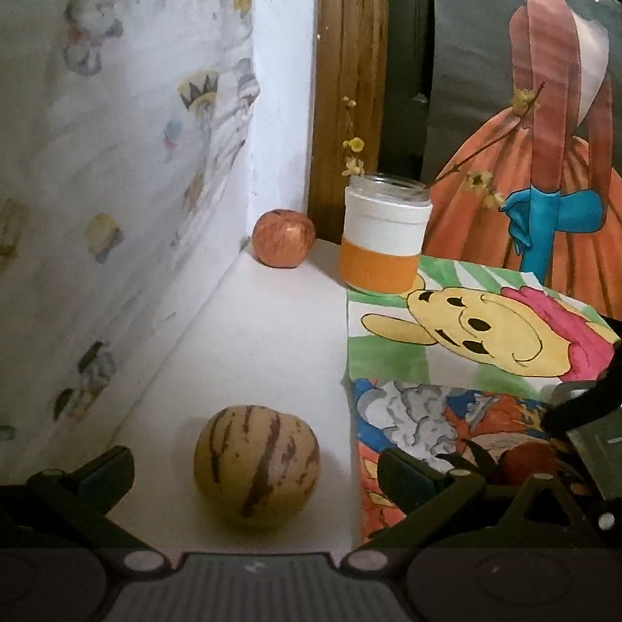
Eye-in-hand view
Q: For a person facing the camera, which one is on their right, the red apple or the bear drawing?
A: The red apple
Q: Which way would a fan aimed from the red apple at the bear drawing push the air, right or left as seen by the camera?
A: Right
